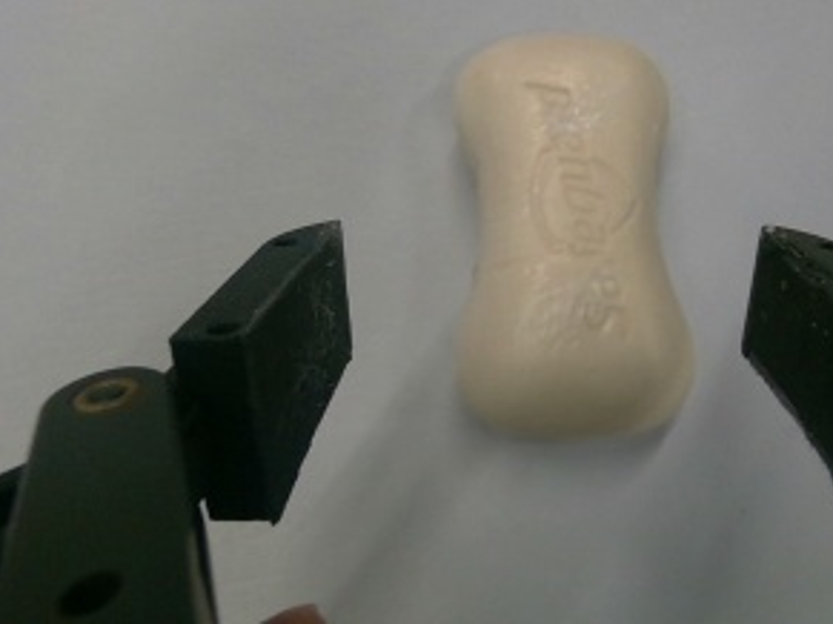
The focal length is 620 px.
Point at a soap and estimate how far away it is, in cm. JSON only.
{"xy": [573, 333], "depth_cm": 12.5}
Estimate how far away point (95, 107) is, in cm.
16.4
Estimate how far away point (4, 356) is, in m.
0.148
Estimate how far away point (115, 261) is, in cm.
15.5
